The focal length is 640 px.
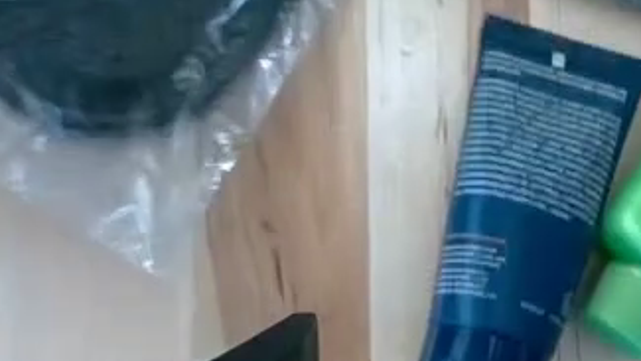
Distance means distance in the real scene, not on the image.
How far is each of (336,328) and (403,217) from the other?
32 mm

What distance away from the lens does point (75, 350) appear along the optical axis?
0.162 meters

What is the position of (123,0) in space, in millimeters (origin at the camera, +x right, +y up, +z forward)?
(-46, 43, 169)

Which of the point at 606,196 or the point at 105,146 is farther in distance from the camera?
the point at 105,146

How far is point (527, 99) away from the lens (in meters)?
0.149

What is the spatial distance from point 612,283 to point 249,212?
0.089 metres

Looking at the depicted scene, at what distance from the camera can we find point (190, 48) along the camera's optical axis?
0.170m

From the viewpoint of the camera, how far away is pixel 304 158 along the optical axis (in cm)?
16.7

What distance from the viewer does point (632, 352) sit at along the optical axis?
0.444ft

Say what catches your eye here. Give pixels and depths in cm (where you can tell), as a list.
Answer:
- clear-wrapped black disc (119, 4)
- dark blue tube (515, 241): 13.5 cm

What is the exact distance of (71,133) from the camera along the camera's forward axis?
0.169 m

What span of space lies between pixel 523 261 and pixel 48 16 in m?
0.127

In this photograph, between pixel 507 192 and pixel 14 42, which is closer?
pixel 507 192

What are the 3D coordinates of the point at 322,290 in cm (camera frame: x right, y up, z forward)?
(0.1, -2.8, 16.0)

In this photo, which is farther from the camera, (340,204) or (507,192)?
(340,204)

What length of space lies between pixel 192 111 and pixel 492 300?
8.8 centimetres

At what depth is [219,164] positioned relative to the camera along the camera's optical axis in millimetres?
168

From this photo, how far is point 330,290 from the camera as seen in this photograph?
15.9 centimetres
